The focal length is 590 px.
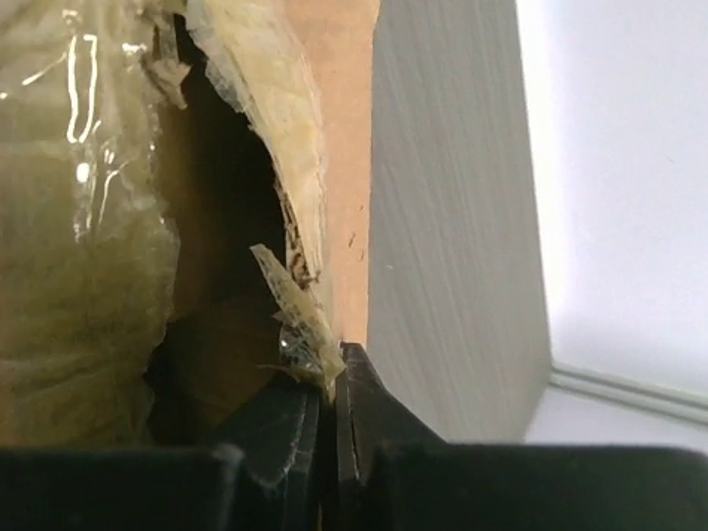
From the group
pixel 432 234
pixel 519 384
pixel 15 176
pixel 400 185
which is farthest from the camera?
pixel 519 384

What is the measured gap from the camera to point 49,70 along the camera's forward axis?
0.085 meters

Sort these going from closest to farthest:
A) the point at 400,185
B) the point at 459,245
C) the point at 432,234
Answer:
the point at 400,185, the point at 432,234, the point at 459,245

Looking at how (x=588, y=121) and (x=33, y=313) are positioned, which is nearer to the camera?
(x=33, y=313)

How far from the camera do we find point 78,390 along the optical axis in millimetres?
95

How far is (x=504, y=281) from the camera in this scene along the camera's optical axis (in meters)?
0.585

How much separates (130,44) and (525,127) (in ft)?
1.722

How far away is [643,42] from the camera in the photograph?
0.507 m

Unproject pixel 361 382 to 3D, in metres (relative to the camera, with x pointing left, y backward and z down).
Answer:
(-0.001, -0.108, 0.022)

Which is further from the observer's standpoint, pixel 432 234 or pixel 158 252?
pixel 432 234

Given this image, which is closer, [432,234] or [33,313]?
[33,313]

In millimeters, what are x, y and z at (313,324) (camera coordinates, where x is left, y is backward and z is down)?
(7, -104, 11)

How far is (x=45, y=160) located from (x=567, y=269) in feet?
2.292

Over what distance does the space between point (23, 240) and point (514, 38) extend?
1.664ft

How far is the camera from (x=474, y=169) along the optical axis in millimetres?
485

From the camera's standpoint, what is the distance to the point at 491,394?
60.9cm

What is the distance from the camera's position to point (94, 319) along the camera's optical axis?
9.5 centimetres

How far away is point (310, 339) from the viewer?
0.343ft

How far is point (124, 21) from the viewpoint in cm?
9.1

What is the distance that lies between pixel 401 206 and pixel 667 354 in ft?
1.651

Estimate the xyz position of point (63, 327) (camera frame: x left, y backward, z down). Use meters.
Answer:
(0.046, -0.091, 0.010)

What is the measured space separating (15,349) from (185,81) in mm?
52

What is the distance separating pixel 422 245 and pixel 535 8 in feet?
0.855
